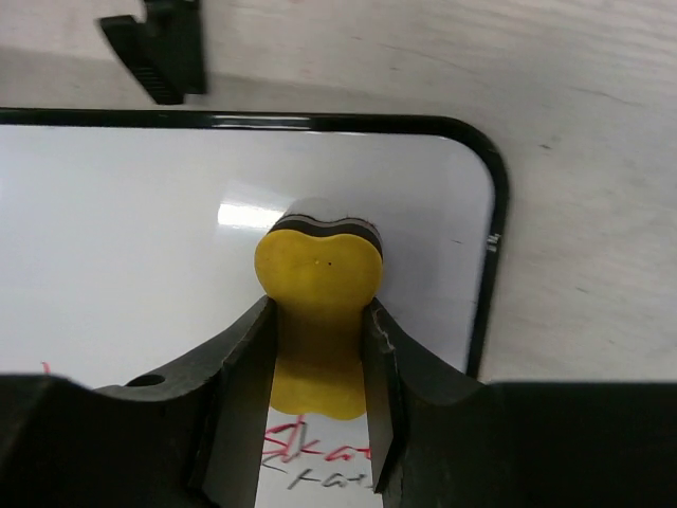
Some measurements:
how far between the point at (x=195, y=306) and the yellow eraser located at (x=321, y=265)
Roughly 7.1 cm.
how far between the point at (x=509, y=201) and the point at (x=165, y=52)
Roughly 12.5 cm.
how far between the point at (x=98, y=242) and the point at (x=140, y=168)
Roughly 3.5 cm.
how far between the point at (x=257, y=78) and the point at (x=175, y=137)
Roughly 3.8 cm.
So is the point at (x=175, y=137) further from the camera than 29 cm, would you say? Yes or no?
no
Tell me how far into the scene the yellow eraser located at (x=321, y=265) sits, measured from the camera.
Somewhere near 13.0 cm.
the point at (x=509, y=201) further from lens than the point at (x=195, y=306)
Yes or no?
no
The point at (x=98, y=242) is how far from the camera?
It's roughly 16.4 cm from the lens.
